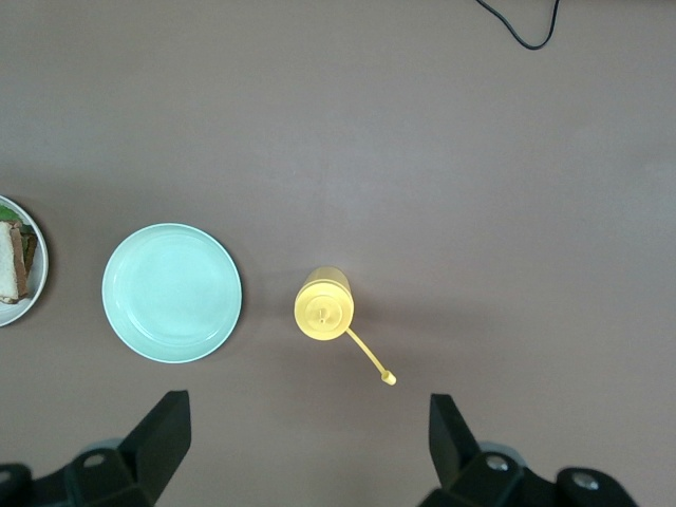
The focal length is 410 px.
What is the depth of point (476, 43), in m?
0.563
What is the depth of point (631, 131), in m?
0.565
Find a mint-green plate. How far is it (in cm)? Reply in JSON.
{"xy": [172, 285], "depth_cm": 58.9}
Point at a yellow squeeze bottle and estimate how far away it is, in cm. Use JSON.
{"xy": [324, 303], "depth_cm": 42.1}
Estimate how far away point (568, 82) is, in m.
0.563
